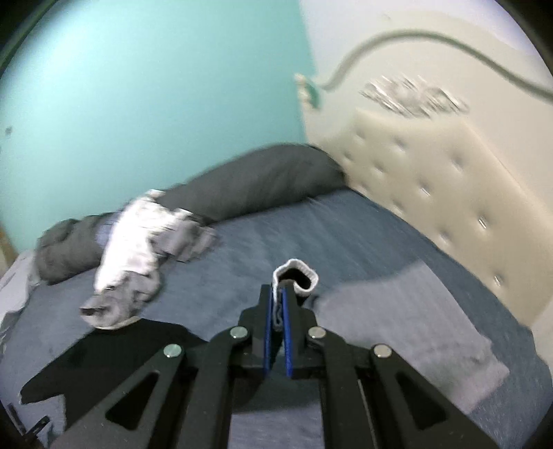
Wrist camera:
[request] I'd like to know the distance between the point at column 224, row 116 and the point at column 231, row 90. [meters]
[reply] ~0.154 meters
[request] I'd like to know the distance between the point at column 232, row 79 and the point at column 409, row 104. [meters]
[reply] ~0.886 meters
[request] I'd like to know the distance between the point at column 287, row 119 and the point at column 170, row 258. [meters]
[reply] ~0.916 meters
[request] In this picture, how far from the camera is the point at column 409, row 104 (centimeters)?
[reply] ~38.1 centimeters
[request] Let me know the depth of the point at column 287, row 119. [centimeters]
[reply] ~104.2 centimeters
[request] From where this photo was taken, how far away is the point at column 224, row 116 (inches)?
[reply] ~37.9 inches
